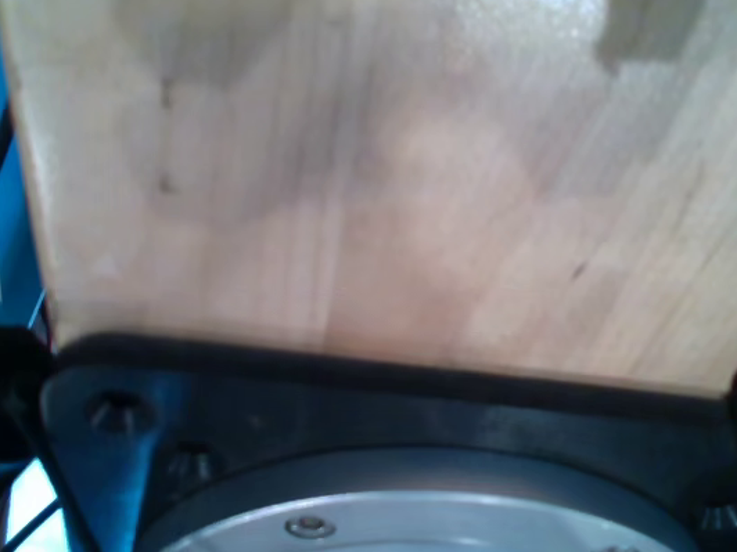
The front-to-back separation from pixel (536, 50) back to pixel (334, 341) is 3.7 cm.
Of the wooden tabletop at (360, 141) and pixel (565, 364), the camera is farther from pixel (565, 364).
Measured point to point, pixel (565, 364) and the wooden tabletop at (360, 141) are 5.6 cm apart.
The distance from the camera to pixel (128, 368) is 13.6 cm.
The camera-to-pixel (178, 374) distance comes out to 13.7 cm.
